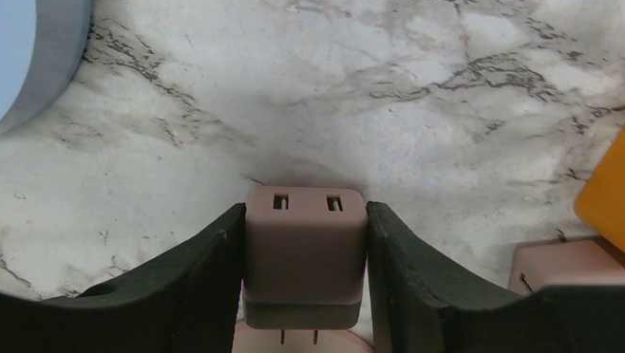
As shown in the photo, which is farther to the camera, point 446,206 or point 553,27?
point 446,206

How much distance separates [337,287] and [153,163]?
78 millimetres

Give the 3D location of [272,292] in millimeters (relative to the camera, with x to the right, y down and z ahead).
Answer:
(-13, 38, 136)

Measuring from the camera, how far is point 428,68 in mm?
138

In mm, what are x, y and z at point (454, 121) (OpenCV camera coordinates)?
(52, -20, 147)

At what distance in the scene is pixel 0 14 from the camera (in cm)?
9.9

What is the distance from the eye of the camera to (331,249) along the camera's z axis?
13.0 centimetres

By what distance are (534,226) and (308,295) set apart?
0.330ft

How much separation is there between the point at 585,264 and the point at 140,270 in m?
0.157

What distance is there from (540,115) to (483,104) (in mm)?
23

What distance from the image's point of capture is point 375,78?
139 mm

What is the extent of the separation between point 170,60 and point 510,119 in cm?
12.1

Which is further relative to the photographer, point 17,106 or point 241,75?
point 241,75

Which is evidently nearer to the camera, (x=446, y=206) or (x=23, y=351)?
(x=23, y=351)

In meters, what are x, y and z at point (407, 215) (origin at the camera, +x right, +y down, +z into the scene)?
(0.038, 0.016, 0.163)

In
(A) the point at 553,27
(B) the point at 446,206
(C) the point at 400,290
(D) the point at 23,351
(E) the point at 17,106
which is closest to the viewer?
(D) the point at 23,351

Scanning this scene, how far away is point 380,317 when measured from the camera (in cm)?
11.2

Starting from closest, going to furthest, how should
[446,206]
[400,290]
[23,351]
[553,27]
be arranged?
1. [23,351]
2. [400,290]
3. [553,27]
4. [446,206]

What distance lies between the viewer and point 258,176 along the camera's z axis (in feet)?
0.502

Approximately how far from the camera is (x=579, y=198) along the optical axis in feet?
0.531

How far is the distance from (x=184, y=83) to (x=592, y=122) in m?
0.149

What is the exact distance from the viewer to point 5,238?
159 millimetres

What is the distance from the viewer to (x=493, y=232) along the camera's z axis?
6.65 inches
